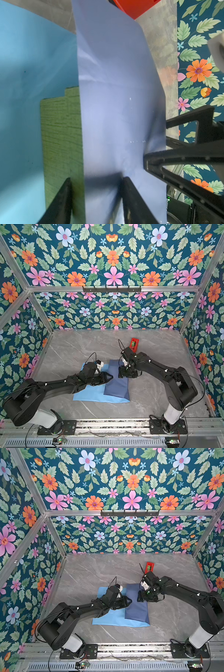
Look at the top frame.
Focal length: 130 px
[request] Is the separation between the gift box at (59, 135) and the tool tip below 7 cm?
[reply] Yes
